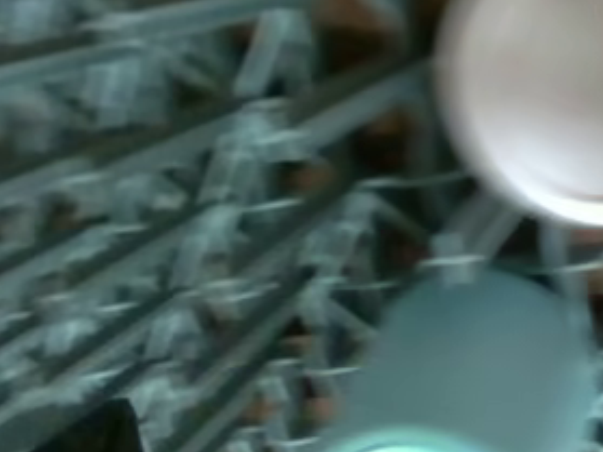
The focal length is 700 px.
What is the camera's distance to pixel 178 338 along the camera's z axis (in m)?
0.357

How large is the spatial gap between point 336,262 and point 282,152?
49 millimetres

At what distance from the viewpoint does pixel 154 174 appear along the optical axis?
0.318 meters

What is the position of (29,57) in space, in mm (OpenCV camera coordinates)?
(-112, -71, 320)

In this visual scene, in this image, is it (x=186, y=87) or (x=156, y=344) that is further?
(x=156, y=344)

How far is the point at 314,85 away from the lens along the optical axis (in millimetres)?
250

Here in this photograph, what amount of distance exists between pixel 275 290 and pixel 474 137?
7.47 inches

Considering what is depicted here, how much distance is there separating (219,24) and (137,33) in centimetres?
3.8

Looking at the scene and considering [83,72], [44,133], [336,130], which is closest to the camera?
[336,130]

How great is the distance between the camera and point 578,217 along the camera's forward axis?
0.123 metres

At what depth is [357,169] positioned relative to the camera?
10.20 inches

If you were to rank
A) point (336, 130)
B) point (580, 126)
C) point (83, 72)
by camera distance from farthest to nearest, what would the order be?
point (83, 72) → point (336, 130) → point (580, 126)

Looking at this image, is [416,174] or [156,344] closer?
[416,174]

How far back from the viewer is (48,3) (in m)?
0.305

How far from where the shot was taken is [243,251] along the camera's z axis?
0.302 meters

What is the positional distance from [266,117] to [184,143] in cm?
4.1

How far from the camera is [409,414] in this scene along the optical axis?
0.497 ft

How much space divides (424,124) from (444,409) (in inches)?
4.40

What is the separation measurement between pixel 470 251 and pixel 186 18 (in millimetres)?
145

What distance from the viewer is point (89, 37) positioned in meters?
0.303

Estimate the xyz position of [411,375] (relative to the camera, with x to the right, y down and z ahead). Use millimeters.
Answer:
(26, 34, 162)

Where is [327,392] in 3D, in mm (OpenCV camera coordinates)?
(13, 75, 322)

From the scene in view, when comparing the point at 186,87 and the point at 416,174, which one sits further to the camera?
the point at 186,87
